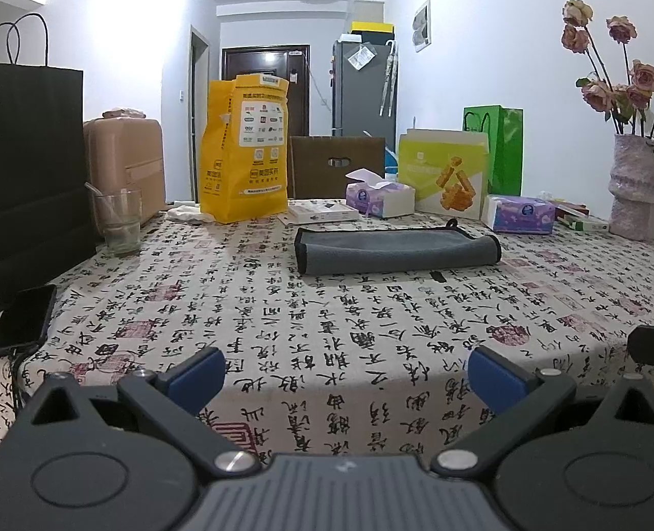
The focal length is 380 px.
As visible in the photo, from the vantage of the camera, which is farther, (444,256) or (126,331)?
(444,256)

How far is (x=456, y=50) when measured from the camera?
1.823 m

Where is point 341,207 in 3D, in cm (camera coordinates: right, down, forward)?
(3.2, -12.6, 82.0)

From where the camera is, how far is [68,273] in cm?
49.4

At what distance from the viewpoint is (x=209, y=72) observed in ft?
13.625

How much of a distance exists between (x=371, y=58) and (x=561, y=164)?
2.582 m

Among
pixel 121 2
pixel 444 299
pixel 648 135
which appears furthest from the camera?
pixel 121 2

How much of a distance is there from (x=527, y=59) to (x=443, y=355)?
4.620 ft

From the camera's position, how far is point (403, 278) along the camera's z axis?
1.600ft

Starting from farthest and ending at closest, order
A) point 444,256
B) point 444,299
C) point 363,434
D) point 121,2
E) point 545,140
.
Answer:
point 121,2
point 545,140
point 444,256
point 444,299
point 363,434

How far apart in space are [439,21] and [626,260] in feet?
7.037

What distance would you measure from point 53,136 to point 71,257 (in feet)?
0.642

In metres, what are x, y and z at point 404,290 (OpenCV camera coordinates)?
(0.093, 0.030, 0.454)

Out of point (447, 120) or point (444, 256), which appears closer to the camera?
point (444, 256)

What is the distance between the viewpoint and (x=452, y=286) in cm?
46.2

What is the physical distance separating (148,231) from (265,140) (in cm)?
31.1

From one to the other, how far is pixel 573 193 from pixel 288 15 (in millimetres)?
4702

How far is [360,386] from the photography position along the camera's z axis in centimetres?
28.6

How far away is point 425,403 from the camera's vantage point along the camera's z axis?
292 mm

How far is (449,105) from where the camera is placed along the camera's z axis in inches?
81.23

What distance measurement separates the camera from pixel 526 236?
26.78 inches

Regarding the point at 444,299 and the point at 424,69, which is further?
the point at 424,69

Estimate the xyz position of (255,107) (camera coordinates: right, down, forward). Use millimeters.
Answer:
(-149, -317, 717)
